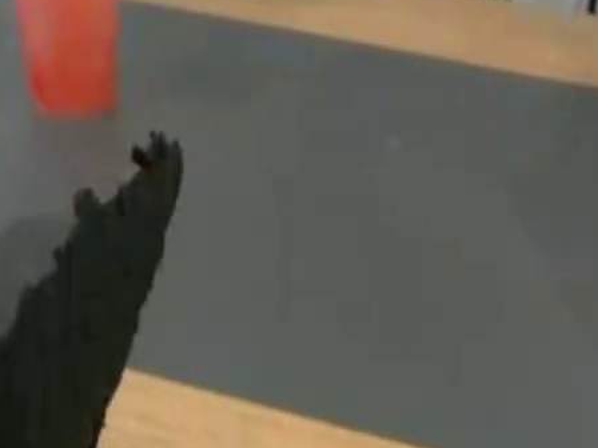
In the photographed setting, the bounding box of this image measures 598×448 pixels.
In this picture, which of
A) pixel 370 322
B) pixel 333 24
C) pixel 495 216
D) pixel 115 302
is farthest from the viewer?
pixel 333 24

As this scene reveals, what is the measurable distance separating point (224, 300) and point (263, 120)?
6.77 inches

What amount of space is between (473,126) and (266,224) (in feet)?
0.628

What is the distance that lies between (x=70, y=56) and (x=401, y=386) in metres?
0.294

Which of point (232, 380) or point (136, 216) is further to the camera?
point (232, 380)

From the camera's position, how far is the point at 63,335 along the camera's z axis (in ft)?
0.291

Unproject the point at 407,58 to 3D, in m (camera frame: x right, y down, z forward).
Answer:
(0.101, -0.116, 0.589)

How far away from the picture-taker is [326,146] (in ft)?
1.492

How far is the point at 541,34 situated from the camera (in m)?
0.661

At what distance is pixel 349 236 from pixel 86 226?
11.22 inches

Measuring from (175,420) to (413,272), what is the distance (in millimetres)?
137

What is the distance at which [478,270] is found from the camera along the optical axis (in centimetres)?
35.0

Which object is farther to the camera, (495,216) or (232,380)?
(495,216)

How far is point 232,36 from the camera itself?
61.7 centimetres

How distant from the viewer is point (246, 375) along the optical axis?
11.64 inches

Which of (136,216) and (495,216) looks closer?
(136,216)

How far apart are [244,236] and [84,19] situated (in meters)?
0.172

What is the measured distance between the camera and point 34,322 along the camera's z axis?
0.083 meters

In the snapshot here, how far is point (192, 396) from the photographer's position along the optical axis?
288mm

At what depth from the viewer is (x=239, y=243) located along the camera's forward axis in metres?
0.370

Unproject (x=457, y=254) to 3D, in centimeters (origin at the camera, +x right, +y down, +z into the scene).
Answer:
(9.0, 1.3, 36.1)

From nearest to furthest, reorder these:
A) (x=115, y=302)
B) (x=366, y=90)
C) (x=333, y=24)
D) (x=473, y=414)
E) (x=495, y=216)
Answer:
1. (x=115, y=302)
2. (x=473, y=414)
3. (x=495, y=216)
4. (x=366, y=90)
5. (x=333, y=24)

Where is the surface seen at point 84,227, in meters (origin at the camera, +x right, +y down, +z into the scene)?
(-0.029, 0.000, 0.095)
